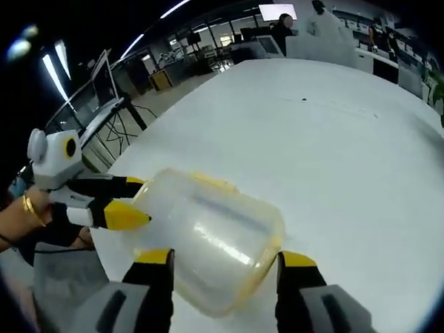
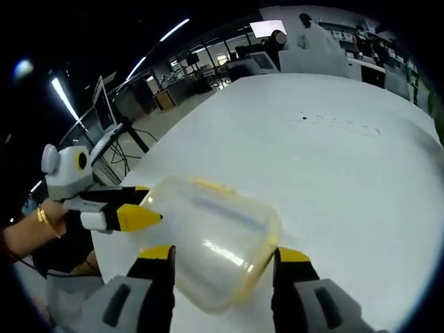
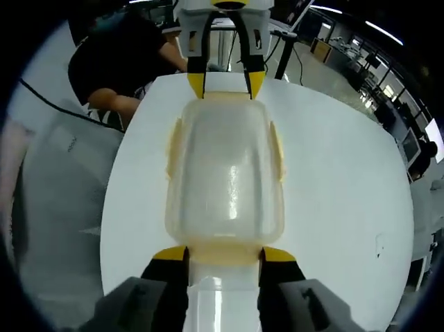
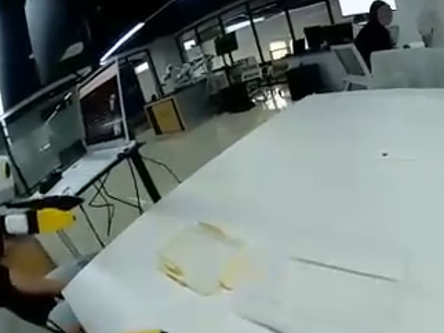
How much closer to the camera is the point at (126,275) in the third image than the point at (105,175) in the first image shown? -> 41 mm.
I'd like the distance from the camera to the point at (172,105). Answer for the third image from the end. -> Roughly 3982 mm.
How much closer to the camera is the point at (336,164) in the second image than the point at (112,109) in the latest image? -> 587 mm.
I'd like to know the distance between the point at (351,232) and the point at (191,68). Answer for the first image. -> Roughly 5204 mm.
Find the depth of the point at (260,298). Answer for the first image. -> Roughly 121 mm.
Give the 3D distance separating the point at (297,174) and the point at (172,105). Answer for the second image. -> Roughly 4712 mm.
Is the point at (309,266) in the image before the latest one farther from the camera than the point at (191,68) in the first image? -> No.
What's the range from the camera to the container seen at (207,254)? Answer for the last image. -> Roughly 456 mm.
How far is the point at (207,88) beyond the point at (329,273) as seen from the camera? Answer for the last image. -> Roughly 4798 mm.
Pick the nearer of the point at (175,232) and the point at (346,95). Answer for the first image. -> The point at (175,232).
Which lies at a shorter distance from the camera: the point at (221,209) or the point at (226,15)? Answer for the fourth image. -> The point at (221,209).
